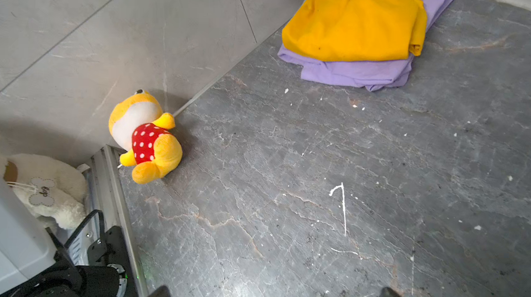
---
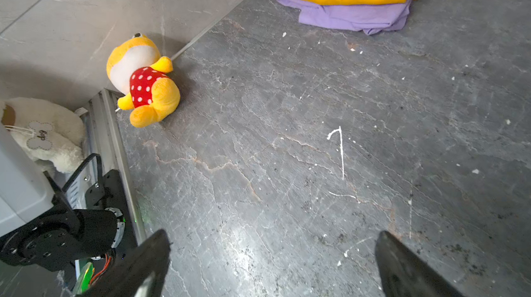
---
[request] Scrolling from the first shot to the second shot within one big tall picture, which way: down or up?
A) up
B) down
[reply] B)
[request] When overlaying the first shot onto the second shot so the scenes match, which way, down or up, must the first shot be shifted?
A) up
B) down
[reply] A)
